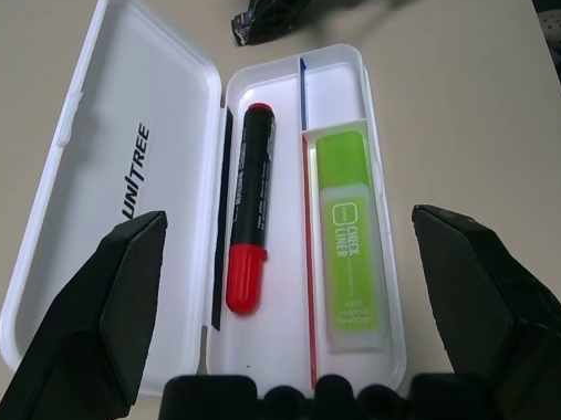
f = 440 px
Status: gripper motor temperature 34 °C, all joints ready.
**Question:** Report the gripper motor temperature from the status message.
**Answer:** 34 °C

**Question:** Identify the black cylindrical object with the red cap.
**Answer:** It is a marker pen.

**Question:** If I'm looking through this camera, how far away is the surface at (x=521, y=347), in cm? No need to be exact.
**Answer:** Around 8 cm

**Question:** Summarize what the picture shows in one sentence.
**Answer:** The picture shows an open white pencil case holding a marker and a green item, seen between the black fingers of a gripper.

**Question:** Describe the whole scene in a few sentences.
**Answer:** An open white plastic case lies on a plain beige surface, with a black and red marker in one compartment and a green item with printed lettering in another. Black gripper fingers reach in from the left and right, and a dark object sits near the top edge.

